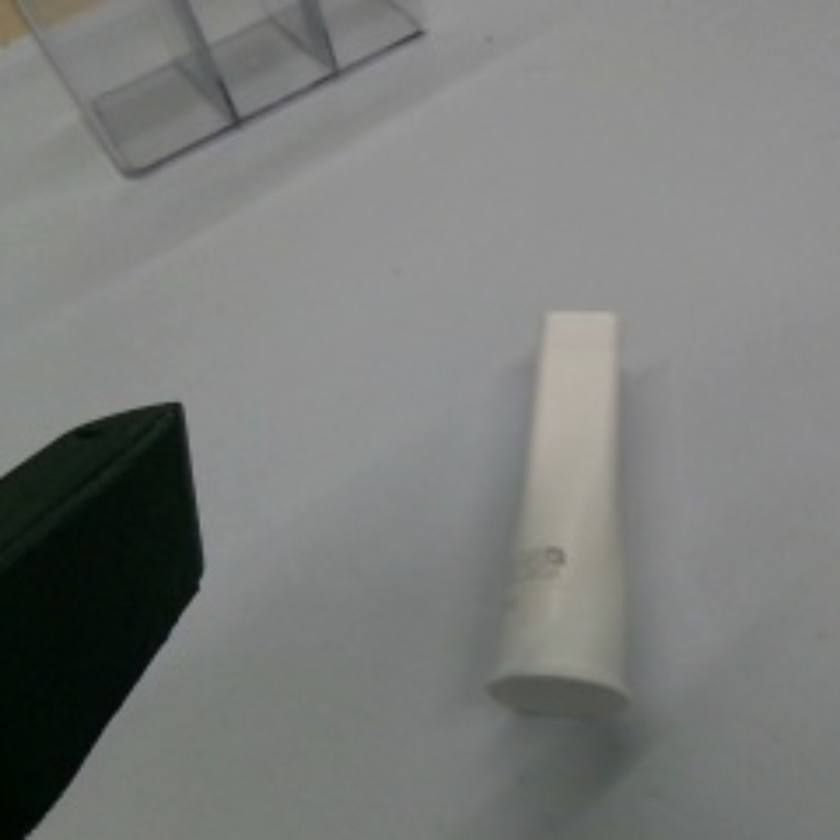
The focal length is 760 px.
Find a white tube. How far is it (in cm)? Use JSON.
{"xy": [568, 512], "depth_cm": 15.6}
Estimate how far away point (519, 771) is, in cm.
15.1
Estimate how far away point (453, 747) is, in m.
0.154
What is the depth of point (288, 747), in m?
0.157
